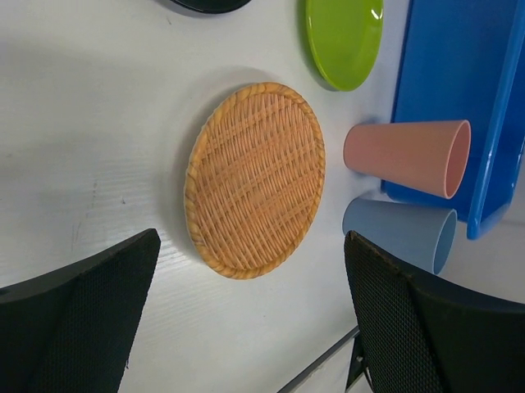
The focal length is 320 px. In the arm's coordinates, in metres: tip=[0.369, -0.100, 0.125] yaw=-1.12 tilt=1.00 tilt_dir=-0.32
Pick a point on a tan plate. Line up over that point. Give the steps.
Tan plate: pixel (256, 175)
Spot straight below the gripper: (136, 196)
Gap right in the image ≈ 0.109 m
Gap up in the image ≈ 0.003 m
Image right, in the arm's axes = (cos(yaw), sin(yaw)) = (cos(-1.12), sin(-1.12)) = (0.436, -0.900)
Image up, in the arm's axes = (-sin(yaw), cos(yaw)) = (0.900, 0.436)
Move = gap right × image right + gap up × image up = 0.109 × (0.436, -0.900) + 0.003 × (0.900, 0.436) = (0.050, -0.097) m
Goal = tip + move = (0.369, -0.100) + (0.050, -0.097) = (0.419, -0.197) m
Distance to move = √(0.050² + (-0.097)²) = 0.109 m
Lined up before the move (within 0.02 m)? 0.109 ≥ 0.02, so no
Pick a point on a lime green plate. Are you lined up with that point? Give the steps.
Lime green plate: pixel (343, 28)
Spot straight below the gripper: (136, 196)
Gap right in the image ≈ 0.241 m
Gap up in the image ≈ 0.151 m
Image right, in the arm's axes = (cos(yaw), sin(yaw)) = (cos(-1.12), sin(-1.12)) = (0.436, -0.900)
Image up, in the arm's axes = (-sin(yaw), cos(yaw)) = (0.900, 0.436)
Move = gap right × image right + gap up × image up = 0.241 × (0.436, -0.900) + 0.151 × (0.900, 0.436) = (0.241, -0.151) m
Goal = tip + move = (0.369, -0.100) + (0.241, -0.151) = (0.610, -0.251) m
Distance to move = √(0.241² + (-0.151)²) = 0.284 m
Lined up (within 0.02 m)? 0.284 ≥ 0.02, so no
